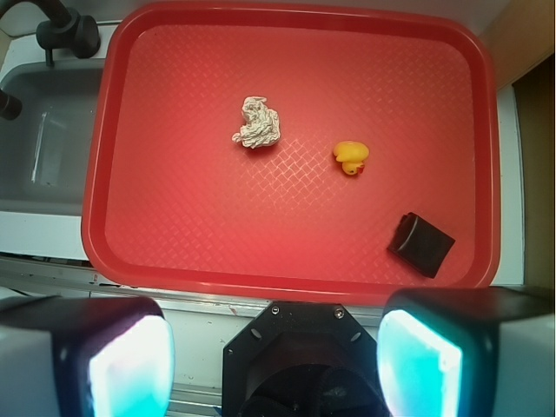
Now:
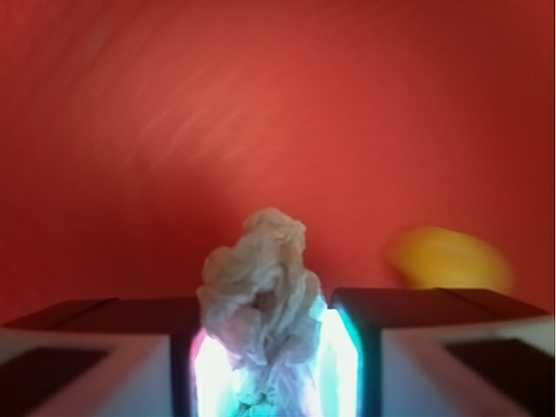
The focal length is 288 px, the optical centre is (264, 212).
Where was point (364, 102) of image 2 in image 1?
[318, 98]
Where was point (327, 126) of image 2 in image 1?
[303, 105]
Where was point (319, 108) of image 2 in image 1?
[301, 99]
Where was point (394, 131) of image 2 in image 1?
[330, 109]
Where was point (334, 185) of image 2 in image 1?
[303, 125]
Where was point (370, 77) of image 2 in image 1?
[322, 90]
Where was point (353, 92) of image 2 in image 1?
[314, 94]
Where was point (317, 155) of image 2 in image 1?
[298, 114]
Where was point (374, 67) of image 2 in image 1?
[324, 87]
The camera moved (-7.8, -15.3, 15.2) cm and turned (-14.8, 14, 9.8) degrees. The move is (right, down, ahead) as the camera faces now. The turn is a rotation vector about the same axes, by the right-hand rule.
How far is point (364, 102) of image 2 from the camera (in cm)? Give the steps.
In image 1: (318, 98)
Lens distortion: small
Corrected for the turn = (318, 98) rotated by (14.8, -14, -9.8) degrees = (220, -1)
Shift in x = 220 - 364 = -144 px
Pixels from centre = 220 - 264 = -44 px
Depth = (focal length * move right - pixels from centre * move ahead) / shift = (288 * (-7.8) - (-44) * 15.2) / (-144) = (-2246.4 - (-668.8)) / (-144) = -1577.6 / (-144) = 11.0 cm
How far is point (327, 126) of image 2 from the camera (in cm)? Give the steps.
In image 1: (303, 105)
Lens distortion: small
Corrected for the turn = (303, 105) rotated by (14.8, -14, -9.8) degrees = (204, 8)
Shift in x = 204 - 327 = -123 px
Pixels from centre = 204 - 264 = -60 px
Depth = (focal length * move right - pixels from centre * move ahead) / shift = (288 * (-7.8) - (-60) * 15.2) / (-123) = (-2246.4 - (-912)) / (-123) = -1334.4 / (-123) = 10.8 cm
